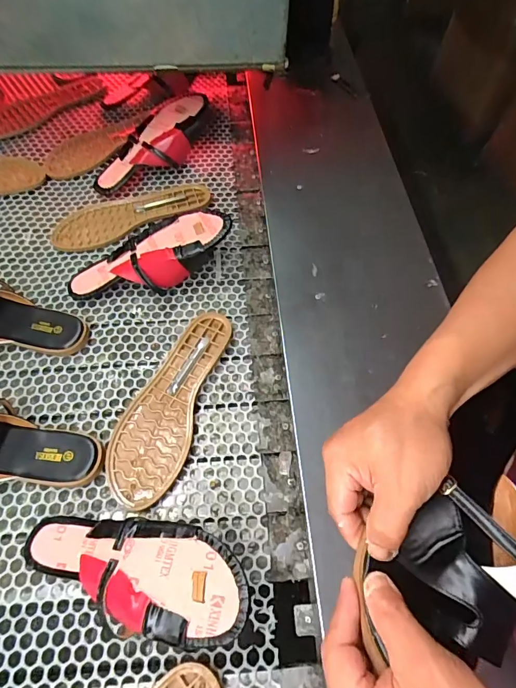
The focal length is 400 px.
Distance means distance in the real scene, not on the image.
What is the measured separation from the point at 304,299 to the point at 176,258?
18.8 centimetres

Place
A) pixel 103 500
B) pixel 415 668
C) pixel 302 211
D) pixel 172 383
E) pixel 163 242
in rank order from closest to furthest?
1. pixel 415 668
2. pixel 103 500
3. pixel 172 383
4. pixel 163 242
5. pixel 302 211

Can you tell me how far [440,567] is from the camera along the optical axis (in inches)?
9.79

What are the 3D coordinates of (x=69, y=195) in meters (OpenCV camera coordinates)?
(-0.329, -0.259, 0.706)

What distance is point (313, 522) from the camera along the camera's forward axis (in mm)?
425

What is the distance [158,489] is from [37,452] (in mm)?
146

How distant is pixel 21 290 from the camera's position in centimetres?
59.5

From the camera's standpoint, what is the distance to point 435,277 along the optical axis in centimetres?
58.4

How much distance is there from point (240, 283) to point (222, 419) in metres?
0.213

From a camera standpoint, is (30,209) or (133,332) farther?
(30,209)

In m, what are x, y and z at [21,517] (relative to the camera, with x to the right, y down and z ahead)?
(-0.259, 0.190, 0.441)

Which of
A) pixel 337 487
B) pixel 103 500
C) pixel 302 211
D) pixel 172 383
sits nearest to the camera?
pixel 337 487

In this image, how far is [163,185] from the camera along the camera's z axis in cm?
72.5

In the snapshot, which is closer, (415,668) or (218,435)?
(415,668)

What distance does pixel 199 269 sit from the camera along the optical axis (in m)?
0.614

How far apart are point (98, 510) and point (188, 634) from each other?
176 millimetres

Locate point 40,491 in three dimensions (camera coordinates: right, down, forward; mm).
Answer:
(-245, 166, 454)

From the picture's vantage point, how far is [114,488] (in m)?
0.452

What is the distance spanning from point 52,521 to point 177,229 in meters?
0.397

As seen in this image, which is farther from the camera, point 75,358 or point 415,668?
point 75,358

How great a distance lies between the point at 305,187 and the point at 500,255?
43.6 cm

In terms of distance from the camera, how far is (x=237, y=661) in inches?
15.03

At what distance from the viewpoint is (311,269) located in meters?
0.601
